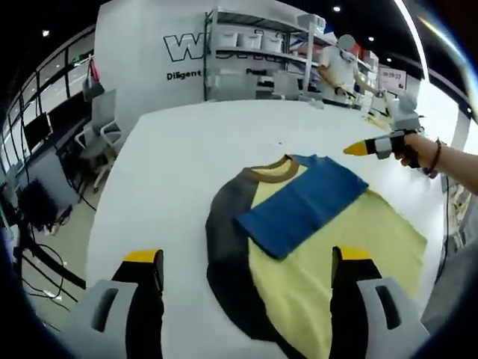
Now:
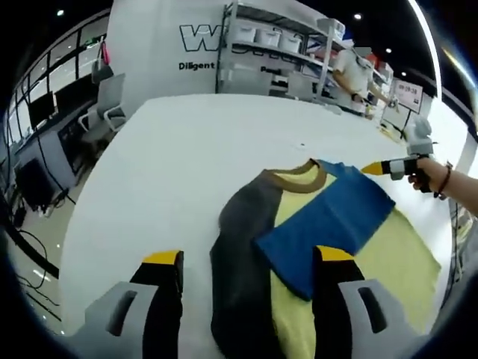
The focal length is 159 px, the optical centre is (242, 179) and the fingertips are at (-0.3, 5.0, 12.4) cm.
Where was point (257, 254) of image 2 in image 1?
[237, 227]
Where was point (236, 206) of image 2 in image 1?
[222, 196]
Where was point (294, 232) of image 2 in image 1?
[267, 211]
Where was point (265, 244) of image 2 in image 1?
[244, 220]
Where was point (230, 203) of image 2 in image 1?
[218, 194]
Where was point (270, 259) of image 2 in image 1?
[247, 229]
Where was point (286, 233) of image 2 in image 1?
[260, 212]
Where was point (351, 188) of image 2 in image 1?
[321, 175]
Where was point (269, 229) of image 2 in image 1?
[247, 210]
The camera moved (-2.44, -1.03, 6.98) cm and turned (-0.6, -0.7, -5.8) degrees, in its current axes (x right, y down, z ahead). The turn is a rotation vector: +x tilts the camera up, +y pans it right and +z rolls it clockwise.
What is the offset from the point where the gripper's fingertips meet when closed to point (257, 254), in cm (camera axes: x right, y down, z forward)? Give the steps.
In image 1: (237, 227)
Lens distortion: too large to triangulate
Depth by eye ≈ 13.9 cm
Right of the camera ≈ 1.4 cm
Down from the camera ≈ 7.2 cm
Offset = (right, down, depth) - fingertips = (1.4, 7.2, 13.9) - (-0.3, 5.0, 12.4) = (1.7, 2.2, 1.5) cm
Between the fingers? no
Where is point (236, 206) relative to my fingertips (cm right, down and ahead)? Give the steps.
In image 1: (222, 196)
Lens distortion: too large to triangulate
Depth by eye ≈ 18.1 cm
Right of the camera = (x - centre x) × depth / focal length = (236 - 242) × 18.1 / 159 = -0.7 cm
Down from the camera = (y - centre y) × depth / focal length = (206 - 179) × 18.1 / 159 = 3.1 cm
Offset = (right, down, depth) - fingertips = (-0.7, 3.1, 18.1) - (-0.3, 5.0, 12.4) = (-0.4, -1.9, 5.7) cm
Between the fingers? no
